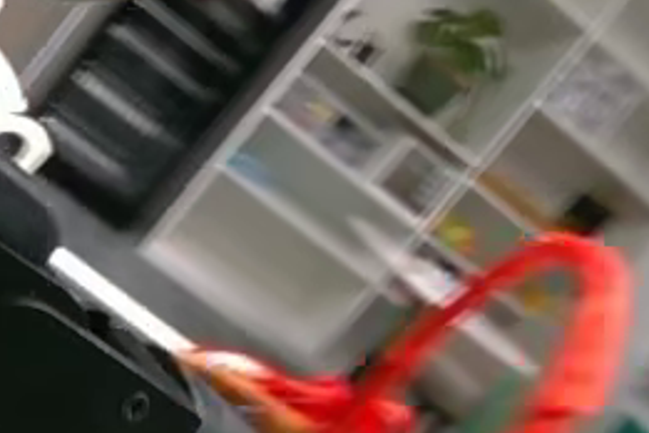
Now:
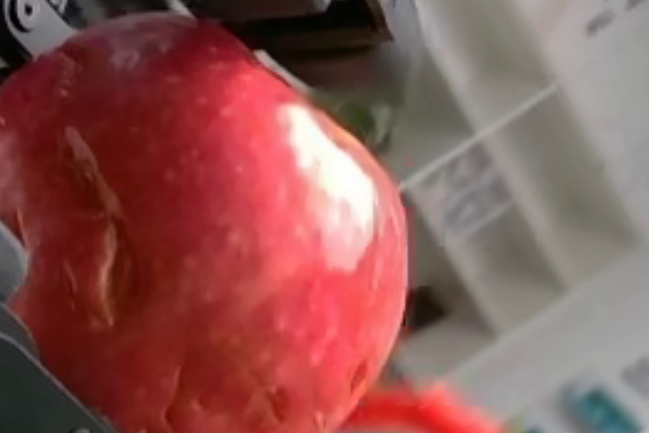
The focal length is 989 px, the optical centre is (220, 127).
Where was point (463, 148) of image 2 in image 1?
[578, 51]
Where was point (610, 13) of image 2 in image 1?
out of view
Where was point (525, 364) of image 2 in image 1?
out of view
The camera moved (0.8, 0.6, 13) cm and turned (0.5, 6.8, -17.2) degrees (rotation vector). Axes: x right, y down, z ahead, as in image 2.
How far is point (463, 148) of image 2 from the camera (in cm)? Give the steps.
In image 1: (578, 51)
Lens distortion: small
With the camera's turn undone = (578, 51) rotated by (-0.5, -6.8, 17.2) degrees = (457, 150)
Disparity in x = 457 - 463 = -6 px, too small to triangulate
Depth by eye: about 361.0 cm
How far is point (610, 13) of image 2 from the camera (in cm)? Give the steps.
In image 1: out of view, so can't triangulate
Depth by eye: about 345.6 cm
